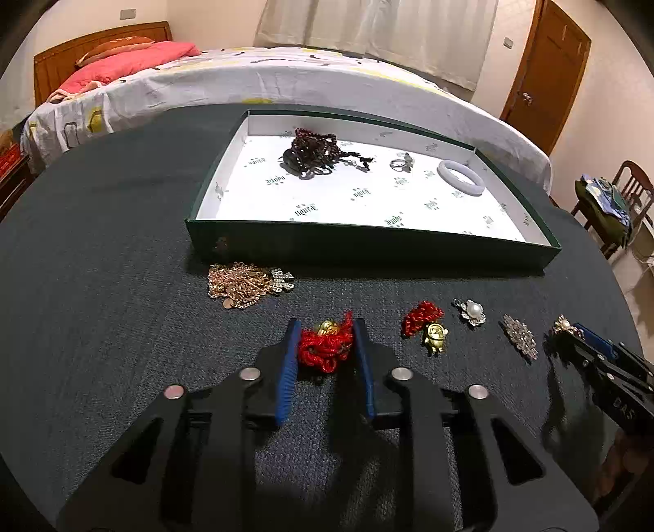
Is the crystal brooch at (520, 337) more than 0.06 metres from where the picture was taken? Yes
Depth of the bed at (266, 77) from the viewer? Tell me briefly. Somewhere near 0.431 metres.
Could you check if the gold charm at (324, 348) is closer to the camera than 0.05 metres? No
Which is nearer to us in this shot, the pearl brooch at (469, 312) or the surface at (504, 193)? Answer in a sentence. The pearl brooch at (469, 312) is nearer the lens.
From this vantage point, how far off is the surface at (477, 250)? Answer in a sentence. Its depth is about 0.160 metres.
please estimate depth for the surface at (381, 112)
Tell me briefly. About 0.466 metres.
